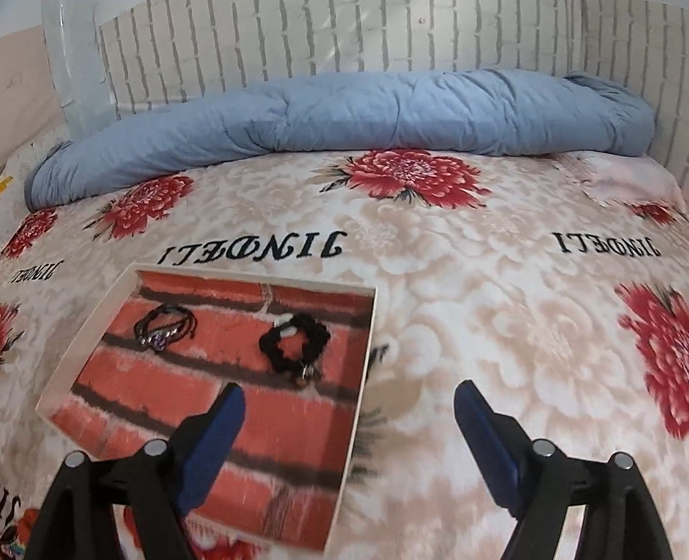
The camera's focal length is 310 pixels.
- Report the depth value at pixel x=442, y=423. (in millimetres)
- around 226 mm
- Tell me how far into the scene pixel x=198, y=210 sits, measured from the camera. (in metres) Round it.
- around 0.52 m
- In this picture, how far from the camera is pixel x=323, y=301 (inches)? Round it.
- around 13 in
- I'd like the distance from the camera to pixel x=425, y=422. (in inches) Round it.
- around 9 in
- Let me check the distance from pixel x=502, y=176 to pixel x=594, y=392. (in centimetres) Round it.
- around 47 cm
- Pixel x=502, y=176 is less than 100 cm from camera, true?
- yes
